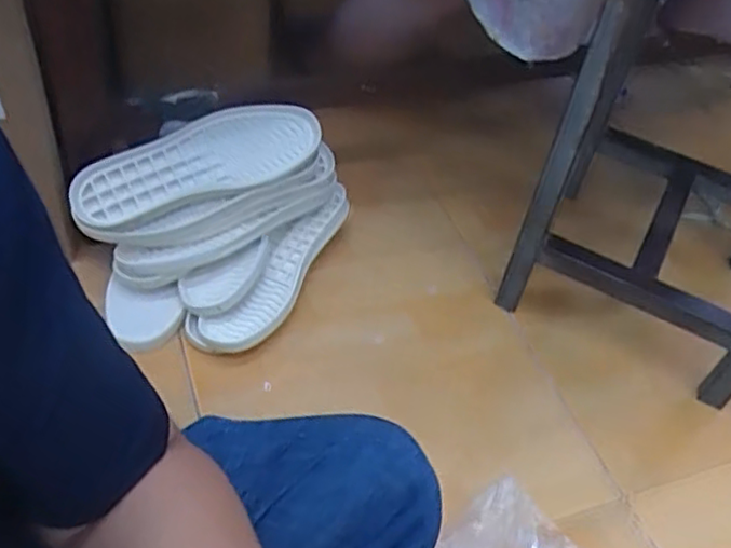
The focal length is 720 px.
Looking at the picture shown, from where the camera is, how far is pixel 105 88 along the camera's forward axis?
2.707 ft

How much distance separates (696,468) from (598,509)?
0.478ft

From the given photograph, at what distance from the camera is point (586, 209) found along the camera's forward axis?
1.084 metres

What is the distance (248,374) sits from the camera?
82.0 centimetres

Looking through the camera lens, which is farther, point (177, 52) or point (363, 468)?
point (177, 52)

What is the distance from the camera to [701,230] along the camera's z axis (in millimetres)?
1071

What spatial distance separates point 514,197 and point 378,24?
340 millimetres

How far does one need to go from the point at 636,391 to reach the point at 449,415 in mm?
255

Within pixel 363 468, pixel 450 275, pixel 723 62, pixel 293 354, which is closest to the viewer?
pixel 363 468

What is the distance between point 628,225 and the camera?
3.538 feet

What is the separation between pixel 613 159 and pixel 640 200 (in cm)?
7.7

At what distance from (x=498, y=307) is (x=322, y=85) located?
52.7cm

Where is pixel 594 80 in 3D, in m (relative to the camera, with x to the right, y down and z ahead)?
(0.214, -0.181, 0.675)

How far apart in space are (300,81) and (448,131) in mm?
281

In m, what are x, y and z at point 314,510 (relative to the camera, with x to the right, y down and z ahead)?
(-0.034, 0.157, 0.478)

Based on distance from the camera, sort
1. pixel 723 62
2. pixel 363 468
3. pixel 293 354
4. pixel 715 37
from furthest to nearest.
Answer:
1. pixel 723 62
2. pixel 715 37
3. pixel 293 354
4. pixel 363 468

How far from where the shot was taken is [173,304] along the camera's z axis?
2.782 ft

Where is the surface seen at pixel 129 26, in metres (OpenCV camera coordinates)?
(-0.281, -0.294, 0.855)

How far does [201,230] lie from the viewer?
85.1 cm

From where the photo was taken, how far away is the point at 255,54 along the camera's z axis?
955 mm

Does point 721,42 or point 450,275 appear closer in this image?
point 450,275

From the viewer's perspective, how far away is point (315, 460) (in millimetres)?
501
